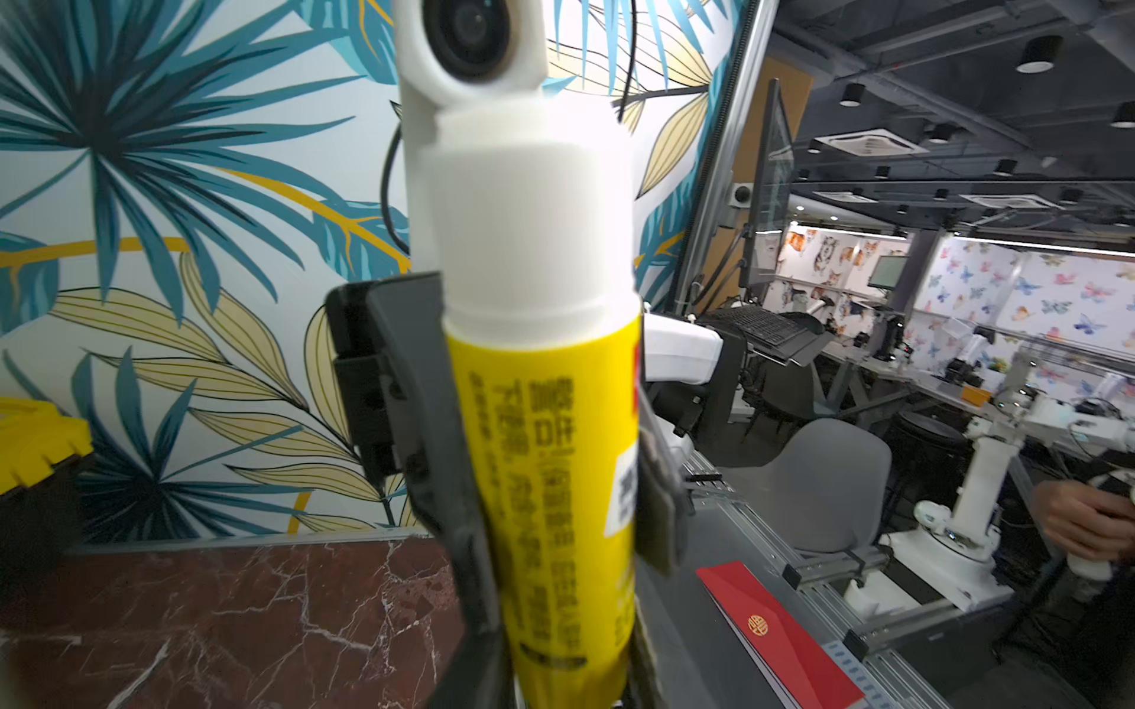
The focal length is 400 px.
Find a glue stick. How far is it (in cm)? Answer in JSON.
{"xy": [526, 161], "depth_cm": 3.5}
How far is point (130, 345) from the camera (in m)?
0.49
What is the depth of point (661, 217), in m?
0.66
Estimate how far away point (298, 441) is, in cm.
59.5
